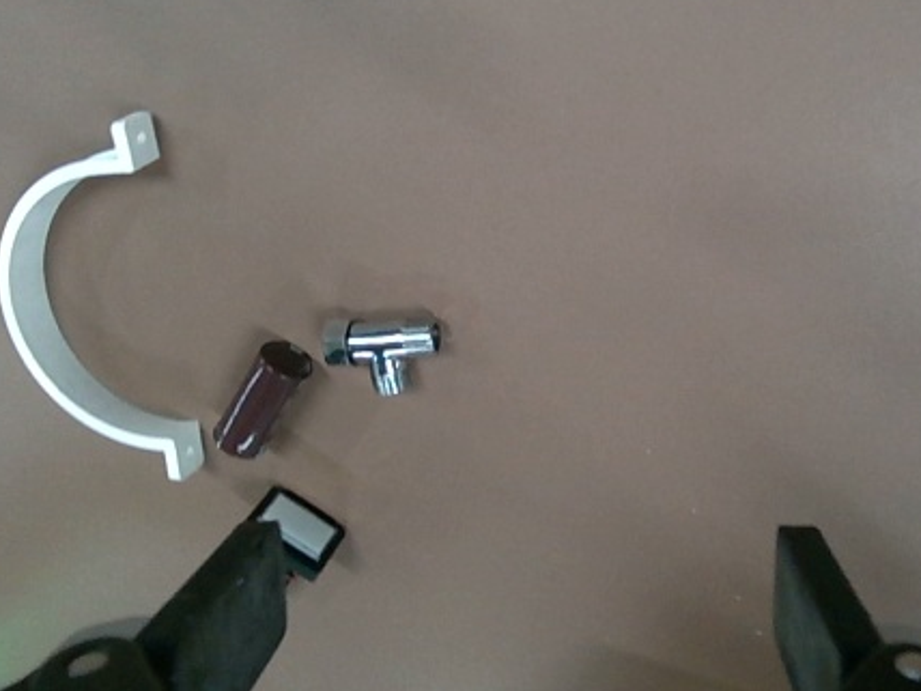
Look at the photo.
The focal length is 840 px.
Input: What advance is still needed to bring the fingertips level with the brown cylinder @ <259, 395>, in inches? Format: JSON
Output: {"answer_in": 11}
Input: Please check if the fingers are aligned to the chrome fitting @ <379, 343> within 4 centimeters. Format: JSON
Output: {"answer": false}
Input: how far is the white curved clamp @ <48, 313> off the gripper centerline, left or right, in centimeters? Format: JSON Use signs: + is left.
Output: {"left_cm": 29}
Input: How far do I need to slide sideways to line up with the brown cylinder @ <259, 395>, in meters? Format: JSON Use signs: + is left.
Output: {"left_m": 0.16}
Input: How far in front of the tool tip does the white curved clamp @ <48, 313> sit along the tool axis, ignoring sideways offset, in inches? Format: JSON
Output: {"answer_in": 12}
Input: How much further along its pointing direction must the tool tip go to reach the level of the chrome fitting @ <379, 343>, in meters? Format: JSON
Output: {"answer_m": 0.26}
